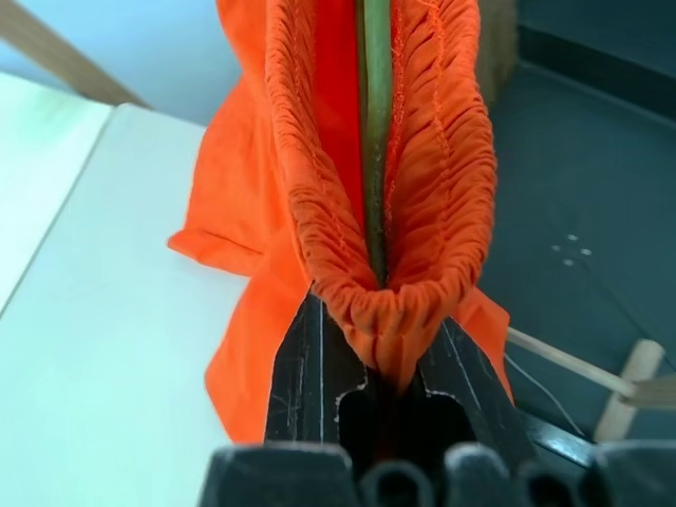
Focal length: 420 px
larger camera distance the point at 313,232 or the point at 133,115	point at 133,115
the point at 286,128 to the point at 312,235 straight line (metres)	0.023
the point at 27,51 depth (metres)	0.486
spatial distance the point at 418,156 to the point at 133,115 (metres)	0.514
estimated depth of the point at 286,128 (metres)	0.076
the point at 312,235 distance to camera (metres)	0.066
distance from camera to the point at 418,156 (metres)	0.081
